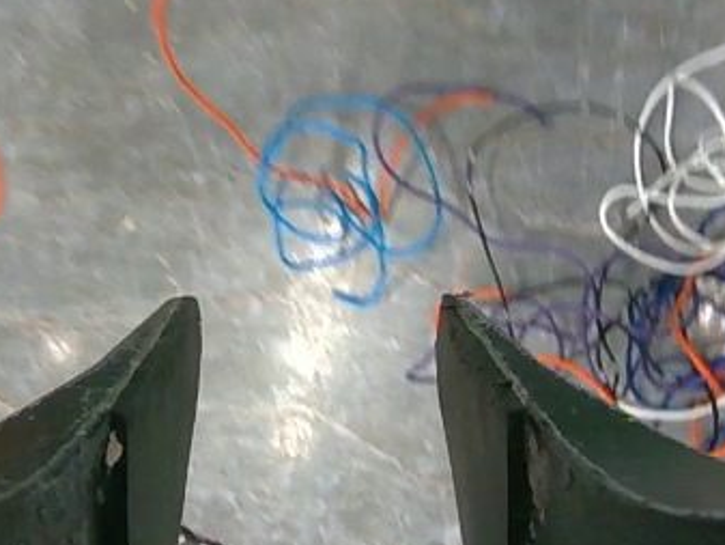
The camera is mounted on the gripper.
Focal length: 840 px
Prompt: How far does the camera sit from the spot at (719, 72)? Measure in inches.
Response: 11.3 in

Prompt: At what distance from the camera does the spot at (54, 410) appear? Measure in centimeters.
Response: 9.6 cm

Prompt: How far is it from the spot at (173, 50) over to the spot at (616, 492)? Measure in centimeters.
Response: 32.4 cm

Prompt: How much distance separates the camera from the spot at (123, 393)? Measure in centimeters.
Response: 10.1 cm

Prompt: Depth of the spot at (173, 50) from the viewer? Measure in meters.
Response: 0.354 m

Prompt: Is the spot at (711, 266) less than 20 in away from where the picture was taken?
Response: Yes

